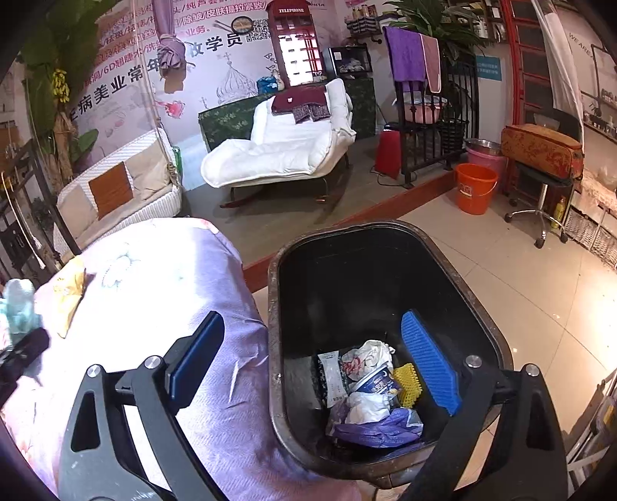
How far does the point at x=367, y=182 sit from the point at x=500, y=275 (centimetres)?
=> It comes to 98.4 cm.
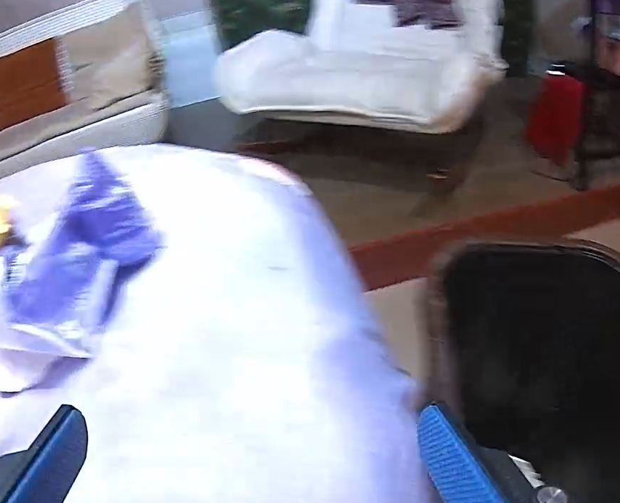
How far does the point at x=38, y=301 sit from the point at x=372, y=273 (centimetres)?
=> It comes to 98.2 cm.
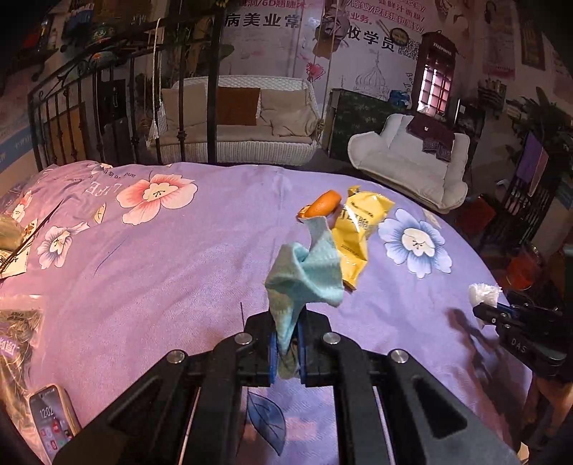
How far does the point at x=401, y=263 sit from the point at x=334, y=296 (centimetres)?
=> It comes to 23.4 cm.
